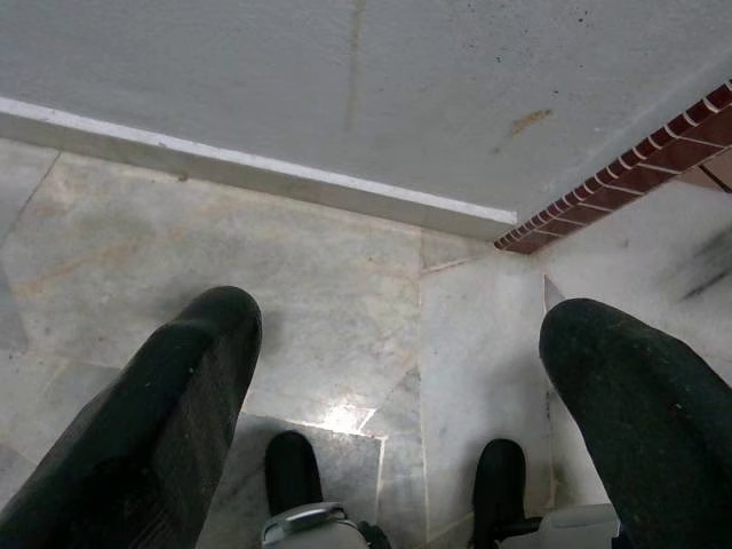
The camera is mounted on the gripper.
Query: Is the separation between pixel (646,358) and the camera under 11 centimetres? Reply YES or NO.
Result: YES.
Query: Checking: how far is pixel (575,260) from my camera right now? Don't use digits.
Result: Seventy-seven centimetres.
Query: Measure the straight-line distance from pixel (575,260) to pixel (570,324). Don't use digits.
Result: Seventy-four centimetres.
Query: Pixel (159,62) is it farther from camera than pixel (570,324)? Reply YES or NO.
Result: YES.
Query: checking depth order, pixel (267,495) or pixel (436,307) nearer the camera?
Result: Pixel (267,495).
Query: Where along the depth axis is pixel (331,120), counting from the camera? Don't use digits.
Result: Fifty-three centimetres.
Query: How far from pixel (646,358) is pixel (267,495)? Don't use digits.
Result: Sixty-four centimetres.
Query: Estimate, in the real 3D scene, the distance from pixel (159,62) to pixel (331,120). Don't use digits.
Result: Nineteen centimetres.
